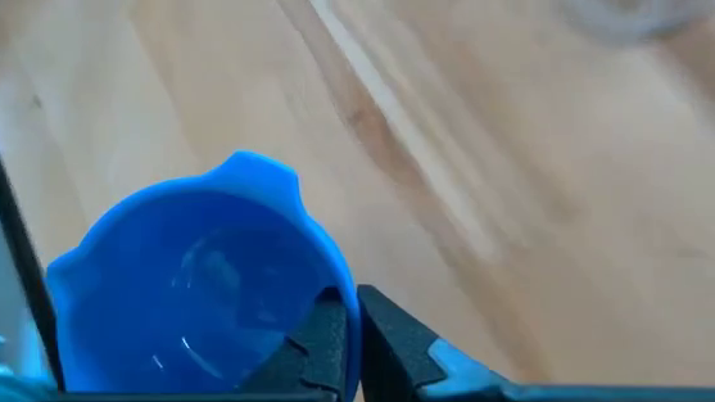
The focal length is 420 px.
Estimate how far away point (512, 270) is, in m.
0.161
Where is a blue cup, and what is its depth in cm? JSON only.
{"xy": [194, 275], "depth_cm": 13.0}
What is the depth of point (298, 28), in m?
0.201
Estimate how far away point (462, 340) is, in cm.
16.7
